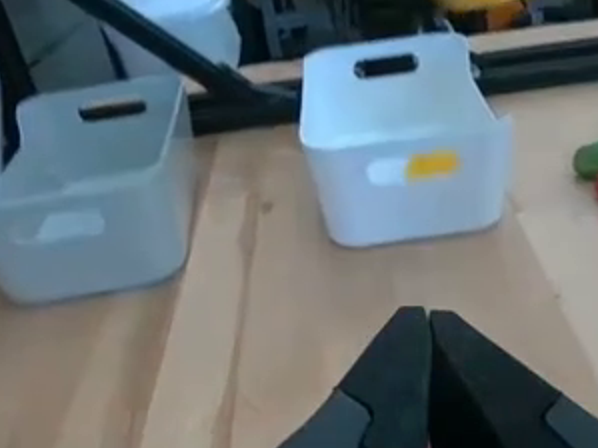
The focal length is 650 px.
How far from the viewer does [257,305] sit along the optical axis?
0.413 m

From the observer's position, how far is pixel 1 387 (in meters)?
0.395

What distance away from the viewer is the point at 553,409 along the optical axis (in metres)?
0.068

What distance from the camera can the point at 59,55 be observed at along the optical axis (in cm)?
371.4

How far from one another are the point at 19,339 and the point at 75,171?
0.198m

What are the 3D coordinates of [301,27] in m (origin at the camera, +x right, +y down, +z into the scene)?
(0.017, -0.864, 2.844)

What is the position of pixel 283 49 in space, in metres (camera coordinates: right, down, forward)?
(-0.061, -0.761, 2.830)

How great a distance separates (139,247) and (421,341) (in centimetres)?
36.5

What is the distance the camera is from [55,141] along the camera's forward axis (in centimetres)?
57.2

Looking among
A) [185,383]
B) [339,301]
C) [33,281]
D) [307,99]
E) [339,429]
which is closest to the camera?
[339,429]

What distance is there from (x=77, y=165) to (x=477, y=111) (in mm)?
345

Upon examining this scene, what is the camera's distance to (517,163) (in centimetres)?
50.3

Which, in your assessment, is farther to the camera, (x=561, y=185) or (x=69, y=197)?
(x=561, y=185)

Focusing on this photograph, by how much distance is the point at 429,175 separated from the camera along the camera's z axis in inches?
15.97

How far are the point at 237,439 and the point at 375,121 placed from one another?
1.059 ft

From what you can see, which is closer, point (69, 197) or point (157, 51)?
point (69, 197)

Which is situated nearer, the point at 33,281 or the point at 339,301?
the point at 339,301

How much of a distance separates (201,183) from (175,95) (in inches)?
3.06

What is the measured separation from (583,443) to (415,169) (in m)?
0.350

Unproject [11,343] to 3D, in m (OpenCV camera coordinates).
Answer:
(-0.179, 0.075, 0.427)

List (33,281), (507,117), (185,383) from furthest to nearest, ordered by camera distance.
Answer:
1. (507,117)
2. (33,281)
3. (185,383)

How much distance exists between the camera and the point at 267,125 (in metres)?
0.644

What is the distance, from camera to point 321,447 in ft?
0.201
